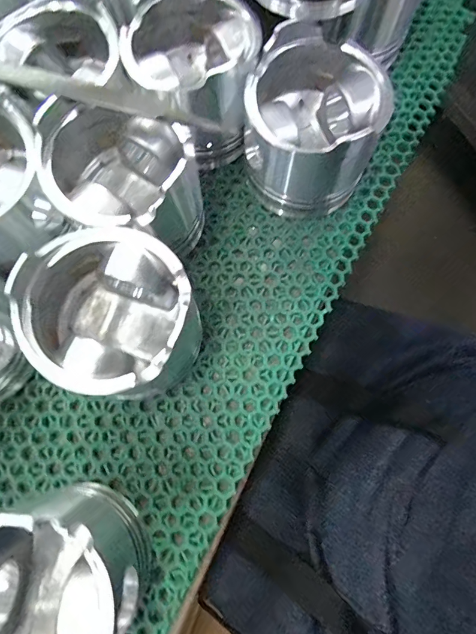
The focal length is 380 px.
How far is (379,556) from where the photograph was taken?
29.0 centimetres

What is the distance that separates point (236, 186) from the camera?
1.004 feet

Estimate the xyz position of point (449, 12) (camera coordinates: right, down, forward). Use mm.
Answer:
(194, -279, 347)

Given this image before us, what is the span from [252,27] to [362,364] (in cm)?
33.3

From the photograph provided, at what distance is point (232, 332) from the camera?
0.911ft

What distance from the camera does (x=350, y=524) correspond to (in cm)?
32.9

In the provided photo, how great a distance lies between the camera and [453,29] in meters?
0.341

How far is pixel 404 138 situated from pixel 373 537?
0.327m

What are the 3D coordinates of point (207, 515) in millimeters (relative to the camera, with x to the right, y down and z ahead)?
(-20, 128, 245)

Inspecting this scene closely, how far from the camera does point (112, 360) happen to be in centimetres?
20.7

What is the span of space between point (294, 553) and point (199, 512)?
183 mm

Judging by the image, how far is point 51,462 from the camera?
25.5 centimetres

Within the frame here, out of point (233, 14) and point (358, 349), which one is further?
point (358, 349)

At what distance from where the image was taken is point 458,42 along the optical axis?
0.338 meters

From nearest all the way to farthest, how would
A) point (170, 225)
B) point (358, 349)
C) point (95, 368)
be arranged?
1. point (95, 368)
2. point (170, 225)
3. point (358, 349)

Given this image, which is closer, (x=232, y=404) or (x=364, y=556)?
(x=232, y=404)

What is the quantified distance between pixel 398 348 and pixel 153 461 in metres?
0.295

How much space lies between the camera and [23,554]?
8.18 inches

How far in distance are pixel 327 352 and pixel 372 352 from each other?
0.051 metres

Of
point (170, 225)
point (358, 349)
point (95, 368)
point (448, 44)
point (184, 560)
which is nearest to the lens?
point (95, 368)

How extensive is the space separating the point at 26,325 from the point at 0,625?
14.9 cm

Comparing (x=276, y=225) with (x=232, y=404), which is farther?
(x=276, y=225)

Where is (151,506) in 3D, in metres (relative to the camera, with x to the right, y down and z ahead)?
(-0.057, 0.125, 0.248)
